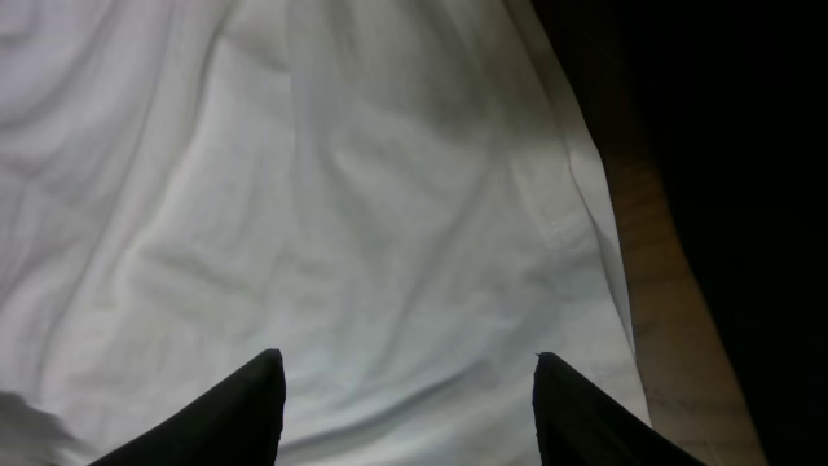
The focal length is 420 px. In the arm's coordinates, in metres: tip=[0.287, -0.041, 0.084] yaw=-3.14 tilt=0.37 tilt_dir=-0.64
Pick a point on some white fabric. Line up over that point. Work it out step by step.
White fabric: pixel (289, 187)
Going straight down, the gripper lands at: (475, 267)
Error right in the picture ~ -0.092 m
Error up in the picture ~ 0.032 m
Picture right, in the arm's axes = (cos(yaw), sin(yaw)) = (cos(-3.14), sin(-3.14)) = (-1.000, -0.002)
Picture up, in the arm's axes = (-sin(yaw), cos(yaw)) = (0.002, -1.000)
Move = error right * picture right + error up * picture up = -0.092 * (-1.000, -0.002) + 0.032 * (0.002, -1.000) = (0.092, -0.032) m
Target = tip + move = (0.287, -0.041) + (0.092, -0.032) = (0.379, -0.073) m
Distance to move = sqrt(0.092**2 + (-0.032)**2) = 0.097 m
Already lined up (within 0.02 m)? 0.097 >= 0.02, so no
